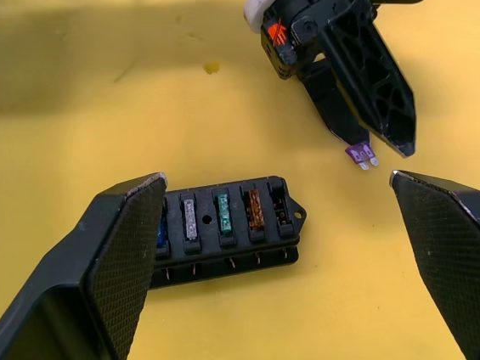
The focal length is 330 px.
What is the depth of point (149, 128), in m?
0.215
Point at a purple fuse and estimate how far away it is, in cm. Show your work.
Location: (360, 152)
Opposite edges: (356, 145), (368, 168)
Size in pixels = √((368 − 356)² + (168 − 145)²) = 26 px
Physical size ≈ 1.7 cm
Distance from the camera = focal length × physical size / size in pixels = 330 × 1.7 / 26 = 21.6 cm
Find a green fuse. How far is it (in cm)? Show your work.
Location: (226, 228)
Opposite edges: (222, 194), (226, 235)
Size in pixels = √((226 − 222)² + (235 − 194)²) = 41 px
Physical size ≈ 2.0 cm
Distance from the camera = focal length × physical size / size in pixels = 330 × 2.0 / 41 = 16.1 cm
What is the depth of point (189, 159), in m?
0.208
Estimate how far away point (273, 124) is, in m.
0.224
